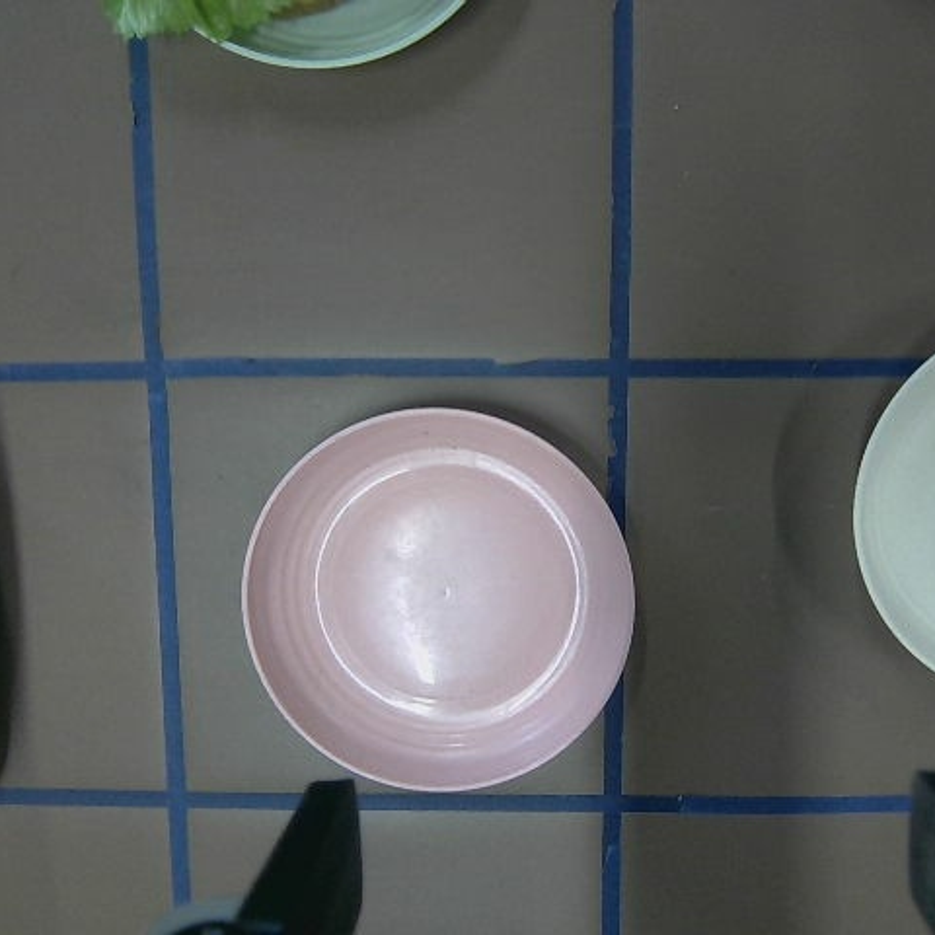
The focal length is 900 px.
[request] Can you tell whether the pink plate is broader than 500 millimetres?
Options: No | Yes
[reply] No
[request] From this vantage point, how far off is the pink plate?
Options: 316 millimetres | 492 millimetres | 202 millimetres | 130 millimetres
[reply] 492 millimetres
